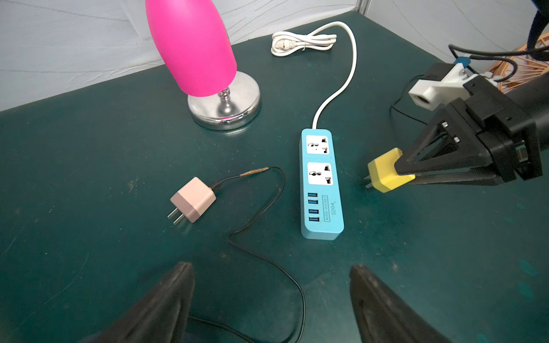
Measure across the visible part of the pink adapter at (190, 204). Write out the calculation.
Physical size ~ 4.5 cm
Edges: (178, 191), (200, 215)
Size in pixels = sqrt((200 - 178)**2 + (215 - 191)**2) = 33 px
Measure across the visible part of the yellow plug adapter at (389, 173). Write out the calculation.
Physical size ~ 4.4 cm
Edges: (380, 156), (397, 187)
Size in pixels = sqrt((397 - 380)**2 + (187 - 156)**2) = 35 px
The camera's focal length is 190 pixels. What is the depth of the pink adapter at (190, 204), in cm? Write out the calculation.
Depth = focal length * physical size / size in pixels = 190 * 4.5 / 33 = 25.9 cm
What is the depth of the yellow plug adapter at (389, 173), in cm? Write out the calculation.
Depth = focal length * physical size / size in pixels = 190 * 4.4 / 35 = 23.9 cm
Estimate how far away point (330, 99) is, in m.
0.388
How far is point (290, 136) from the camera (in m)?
0.346
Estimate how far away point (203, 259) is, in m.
0.243
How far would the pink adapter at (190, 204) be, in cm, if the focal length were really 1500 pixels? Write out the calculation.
Depth = focal length * physical size / size in pixels = 1500 * 4.5 / 33 = 204.5 cm
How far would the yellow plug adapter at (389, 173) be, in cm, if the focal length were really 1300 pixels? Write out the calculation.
Depth = focal length * physical size / size in pixels = 1300 * 4.4 / 35 = 163.4 cm
